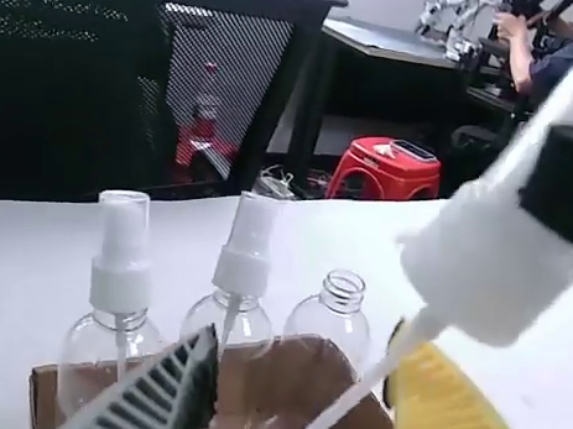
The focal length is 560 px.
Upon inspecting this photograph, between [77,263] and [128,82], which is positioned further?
[128,82]

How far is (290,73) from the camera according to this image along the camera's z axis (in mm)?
748

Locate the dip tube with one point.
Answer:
(323, 416)

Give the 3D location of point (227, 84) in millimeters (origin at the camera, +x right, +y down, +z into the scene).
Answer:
(-79, -172, 739)

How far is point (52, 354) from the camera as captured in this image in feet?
1.314

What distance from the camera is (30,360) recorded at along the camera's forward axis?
0.392 meters

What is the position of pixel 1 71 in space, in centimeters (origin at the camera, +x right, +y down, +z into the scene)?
(-32.1, -16.2, 62.3)

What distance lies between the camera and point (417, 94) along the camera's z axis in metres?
2.399

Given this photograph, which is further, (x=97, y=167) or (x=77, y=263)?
(x=97, y=167)

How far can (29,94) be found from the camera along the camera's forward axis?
64.8 cm

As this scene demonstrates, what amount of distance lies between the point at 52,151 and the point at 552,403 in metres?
0.616

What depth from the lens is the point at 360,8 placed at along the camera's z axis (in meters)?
2.627

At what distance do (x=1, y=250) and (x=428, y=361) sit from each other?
18.51 inches

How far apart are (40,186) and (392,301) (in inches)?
18.93

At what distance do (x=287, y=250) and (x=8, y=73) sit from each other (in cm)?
37.5

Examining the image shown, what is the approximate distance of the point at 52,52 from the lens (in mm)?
630

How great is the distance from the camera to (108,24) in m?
0.634

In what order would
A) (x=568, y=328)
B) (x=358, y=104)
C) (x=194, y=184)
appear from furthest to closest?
(x=358, y=104) > (x=194, y=184) > (x=568, y=328)
